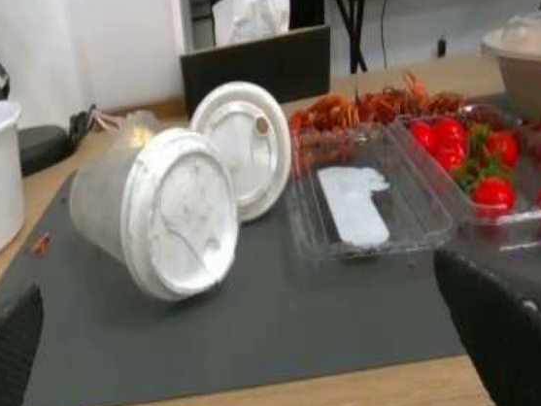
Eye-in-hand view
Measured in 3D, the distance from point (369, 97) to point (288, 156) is 9 in.
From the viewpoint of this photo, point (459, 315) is 4 in away.
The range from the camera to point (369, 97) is 24 in.
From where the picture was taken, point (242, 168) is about 16 in away.
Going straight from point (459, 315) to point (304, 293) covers 8 in.
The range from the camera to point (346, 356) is 11 in.
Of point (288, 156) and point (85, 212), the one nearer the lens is point (85, 212).
